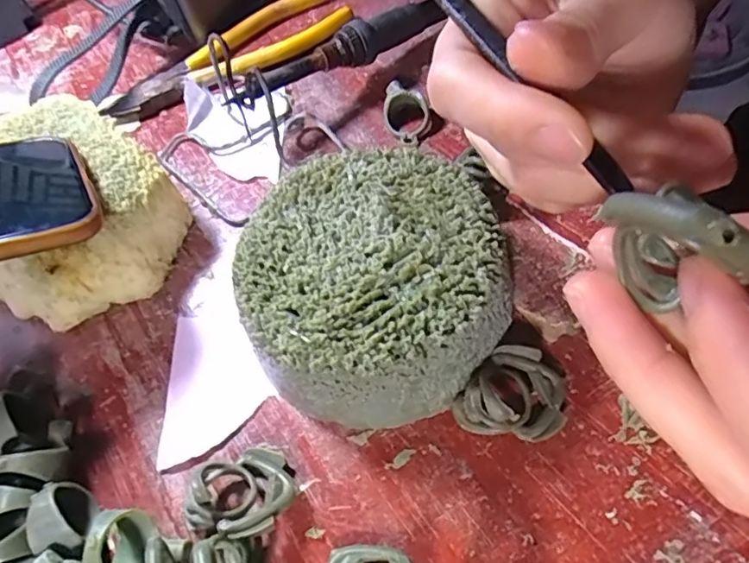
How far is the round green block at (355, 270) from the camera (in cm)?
21.8
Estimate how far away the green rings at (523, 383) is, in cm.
20.0
